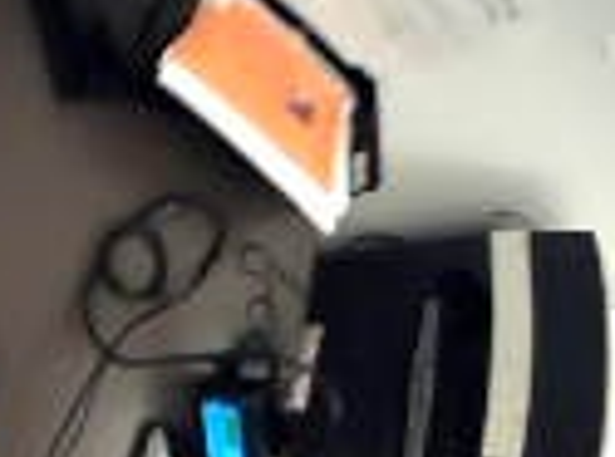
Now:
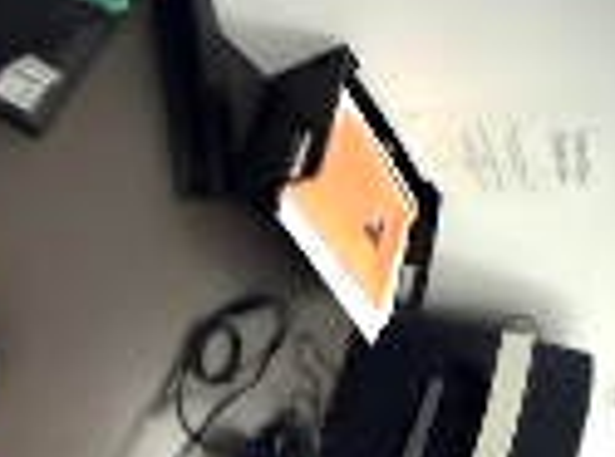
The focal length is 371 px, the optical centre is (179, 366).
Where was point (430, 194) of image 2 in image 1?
[364, 79]
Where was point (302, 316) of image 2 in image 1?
[244, 225]
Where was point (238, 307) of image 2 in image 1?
[152, 210]
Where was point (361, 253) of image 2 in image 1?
[292, 133]
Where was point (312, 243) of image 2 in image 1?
[214, 110]
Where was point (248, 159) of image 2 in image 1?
[135, 57]
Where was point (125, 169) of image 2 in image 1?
out of view
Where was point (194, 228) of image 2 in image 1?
[84, 131]
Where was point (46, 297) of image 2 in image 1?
out of view
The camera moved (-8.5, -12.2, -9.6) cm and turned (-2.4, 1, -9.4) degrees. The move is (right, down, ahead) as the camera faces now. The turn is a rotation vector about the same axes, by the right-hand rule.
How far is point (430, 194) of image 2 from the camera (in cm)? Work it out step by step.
Same point in image 1: (364, 79)
Lens distortion: too large to triangulate
Estimated depth ≈ 56.0 cm
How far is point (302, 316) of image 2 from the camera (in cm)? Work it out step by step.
Same point in image 1: (244, 225)
Lens distortion: too large to triangulate
Estimated depth ≈ 59.8 cm
